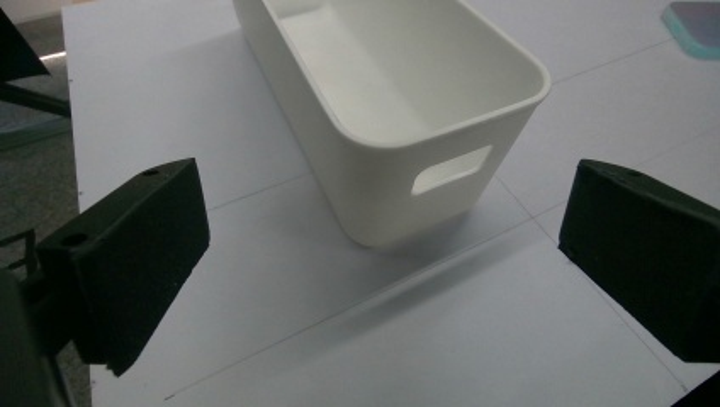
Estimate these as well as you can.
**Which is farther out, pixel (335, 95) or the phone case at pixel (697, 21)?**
phone case at pixel (697, 21)

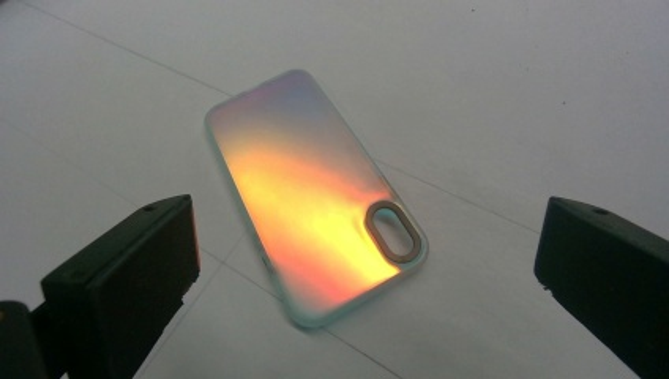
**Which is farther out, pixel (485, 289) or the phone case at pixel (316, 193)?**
phone case at pixel (316, 193)

